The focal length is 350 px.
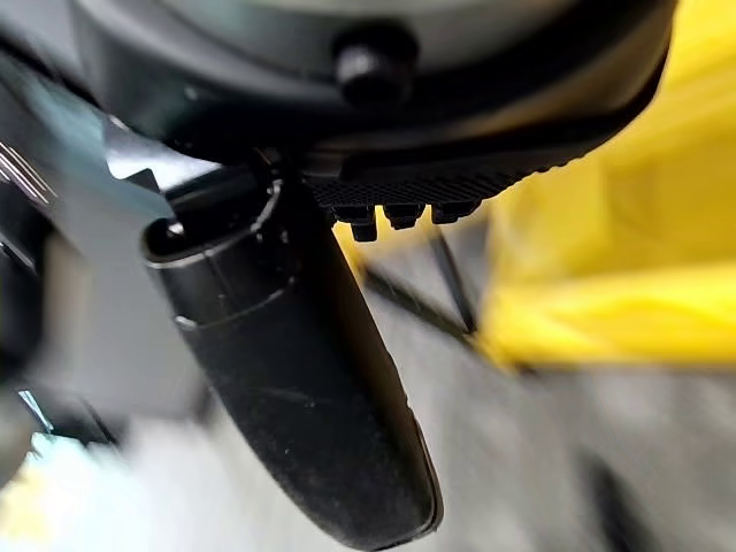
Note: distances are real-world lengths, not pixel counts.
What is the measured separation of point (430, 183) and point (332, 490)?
0.072 meters

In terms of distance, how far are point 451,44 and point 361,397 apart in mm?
60

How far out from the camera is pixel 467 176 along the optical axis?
70mm

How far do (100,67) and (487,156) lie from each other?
0.061 m

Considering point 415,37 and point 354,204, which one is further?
point 354,204

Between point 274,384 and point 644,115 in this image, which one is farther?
point 644,115

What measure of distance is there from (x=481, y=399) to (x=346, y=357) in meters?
0.870

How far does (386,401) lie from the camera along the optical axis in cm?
7.3

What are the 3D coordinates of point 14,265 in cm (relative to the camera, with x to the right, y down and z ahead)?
(-21.5, -1.4, 20.9)

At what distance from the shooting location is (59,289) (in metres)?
0.218

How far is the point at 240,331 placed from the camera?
0.061 metres

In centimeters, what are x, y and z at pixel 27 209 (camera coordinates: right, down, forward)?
(-19.8, -4.6, 19.9)

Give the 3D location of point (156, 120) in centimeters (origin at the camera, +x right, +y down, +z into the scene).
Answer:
(-3.2, -2.6, 5.3)

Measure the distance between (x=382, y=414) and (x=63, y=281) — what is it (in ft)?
0.806

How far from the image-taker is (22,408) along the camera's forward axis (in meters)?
0.259

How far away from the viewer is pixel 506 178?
0.072 metres

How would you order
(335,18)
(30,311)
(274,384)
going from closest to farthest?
(335,18)
(274,384)
(30,311)

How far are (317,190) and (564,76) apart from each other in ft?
0.152

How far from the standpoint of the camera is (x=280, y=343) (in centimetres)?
6.3

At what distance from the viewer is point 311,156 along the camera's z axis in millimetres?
62

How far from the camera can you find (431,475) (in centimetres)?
9.1

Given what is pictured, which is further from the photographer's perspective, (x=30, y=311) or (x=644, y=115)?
(x=644, y=115)

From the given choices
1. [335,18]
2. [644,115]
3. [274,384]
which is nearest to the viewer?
[335,18]
